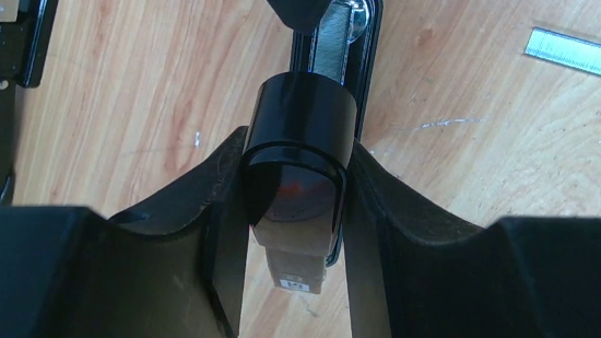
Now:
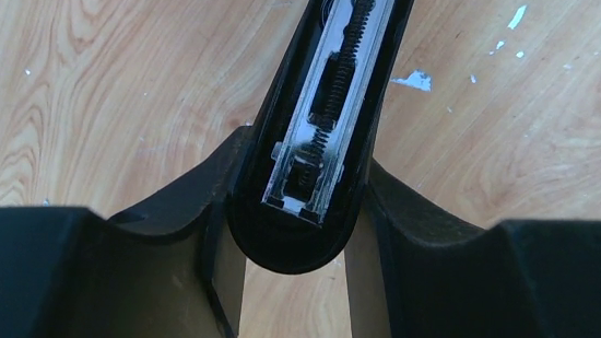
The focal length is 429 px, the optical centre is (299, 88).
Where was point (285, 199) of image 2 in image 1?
moved
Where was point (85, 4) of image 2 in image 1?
hidden
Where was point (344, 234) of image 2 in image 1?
on the gripper
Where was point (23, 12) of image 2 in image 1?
hidden
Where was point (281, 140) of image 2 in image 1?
moved
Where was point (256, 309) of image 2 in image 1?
out of view
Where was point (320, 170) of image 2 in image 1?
moved
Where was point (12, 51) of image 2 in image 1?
hidden
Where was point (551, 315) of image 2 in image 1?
on the gripper
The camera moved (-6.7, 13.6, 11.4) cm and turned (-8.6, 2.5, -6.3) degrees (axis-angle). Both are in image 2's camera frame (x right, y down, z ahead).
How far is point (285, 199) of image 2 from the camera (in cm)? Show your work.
In image 1: it moved, so can't triangulate
Depth: about 10.3 cm
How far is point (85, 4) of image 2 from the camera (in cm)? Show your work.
In image 1: hidden, so can't triangulate
Depth: about 21.0 cm
